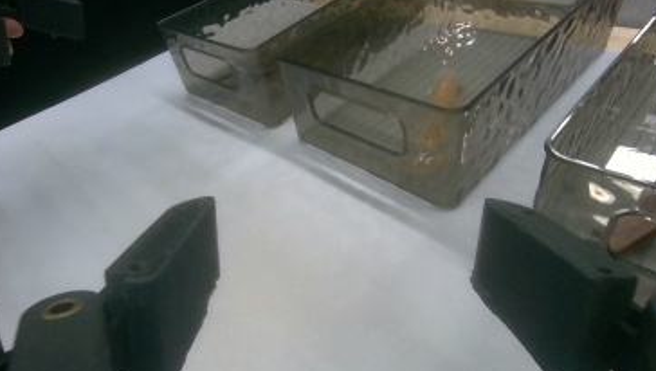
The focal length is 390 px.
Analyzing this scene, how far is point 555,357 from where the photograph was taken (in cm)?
7.4

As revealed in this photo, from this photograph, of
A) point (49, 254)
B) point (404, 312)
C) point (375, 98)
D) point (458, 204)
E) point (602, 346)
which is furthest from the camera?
point (49, 254)

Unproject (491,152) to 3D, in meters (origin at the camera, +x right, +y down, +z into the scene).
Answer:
(0.105, -0.022, 0.259)

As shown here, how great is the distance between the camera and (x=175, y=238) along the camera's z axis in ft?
0.244

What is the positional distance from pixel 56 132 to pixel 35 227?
16.0 cm

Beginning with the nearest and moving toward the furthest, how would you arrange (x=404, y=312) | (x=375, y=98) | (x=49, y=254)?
(x=404, y=312), (x=375, y=98), (x=49, y=254)

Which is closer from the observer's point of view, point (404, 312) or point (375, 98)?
point (404, 312)

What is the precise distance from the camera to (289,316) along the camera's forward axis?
0.713ft

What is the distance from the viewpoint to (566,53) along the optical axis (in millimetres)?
288

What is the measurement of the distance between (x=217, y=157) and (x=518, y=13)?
332 millimetres

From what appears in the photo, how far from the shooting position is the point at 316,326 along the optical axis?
0.210 meters

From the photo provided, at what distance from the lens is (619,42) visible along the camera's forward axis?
14.60 inches

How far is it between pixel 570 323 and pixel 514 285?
1.5 cm

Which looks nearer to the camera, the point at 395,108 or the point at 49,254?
the point at 395,108

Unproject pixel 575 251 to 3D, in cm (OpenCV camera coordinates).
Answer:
(4.6, 1.2, 7.4)

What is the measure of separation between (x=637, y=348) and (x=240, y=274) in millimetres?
209

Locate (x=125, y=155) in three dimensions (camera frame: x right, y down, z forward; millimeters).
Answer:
(-193, -28, 365)

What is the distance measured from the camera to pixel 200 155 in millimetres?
345

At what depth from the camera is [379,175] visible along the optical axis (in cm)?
28.3

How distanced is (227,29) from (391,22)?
193 millimetres

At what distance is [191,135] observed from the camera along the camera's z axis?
0.371 metres

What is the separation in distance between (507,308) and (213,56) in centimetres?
32.5
